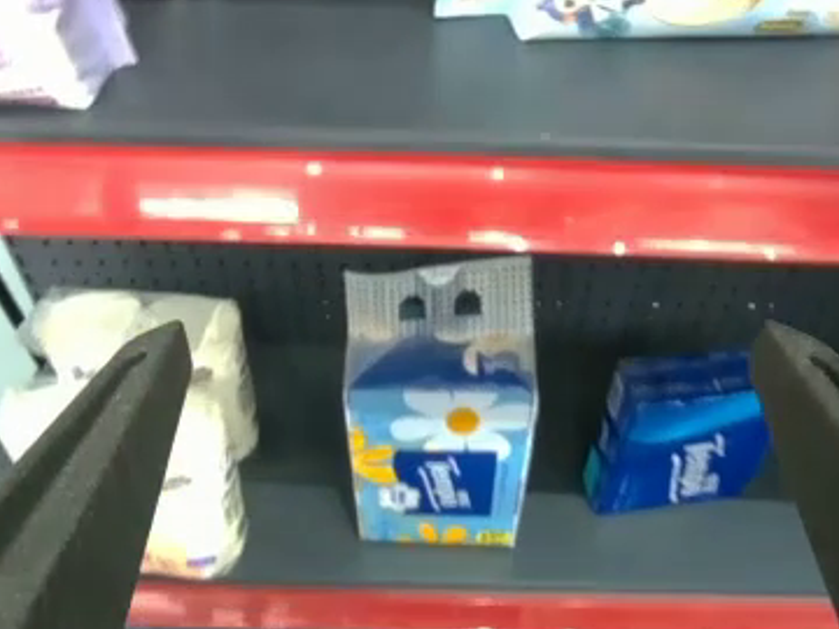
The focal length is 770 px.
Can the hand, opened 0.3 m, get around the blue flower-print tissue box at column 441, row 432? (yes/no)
Yes

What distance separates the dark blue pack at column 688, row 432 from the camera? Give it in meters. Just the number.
0.603

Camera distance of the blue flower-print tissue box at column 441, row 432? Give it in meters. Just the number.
0.550

